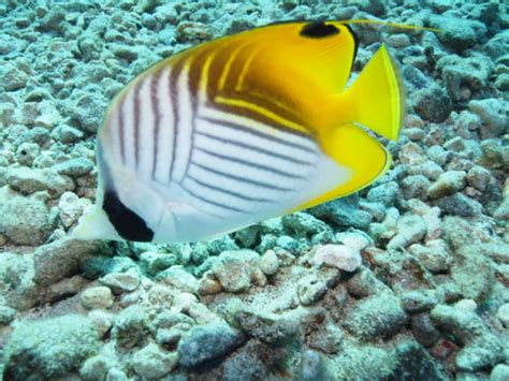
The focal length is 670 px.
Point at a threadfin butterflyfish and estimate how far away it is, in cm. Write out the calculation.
Location: (243, 134)
Endpoints: (72, 234), (397, 76)
Apparent size = √((397 - 72)² + (234 - 76)²) = 361 px
Actual size ≈ 14.9 cm
Depth = focal length × actual size / apparent size = 670 × 14.9 / 361 = 27.7 cm
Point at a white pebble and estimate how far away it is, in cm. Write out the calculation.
Location: (337, 257)
Endpoints: (315, 254), (361, 260)
Apparent size = √((361 - 315)² + (260 - 254)²) = 46 px
Actual size ≈ 2.8 cm
Depth = focal length × actual size / apparent size = 670 × 2.8 / 46 = 40.8 cm
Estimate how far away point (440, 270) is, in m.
0.440
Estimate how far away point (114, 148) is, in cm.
27.0
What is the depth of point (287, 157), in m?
0.281
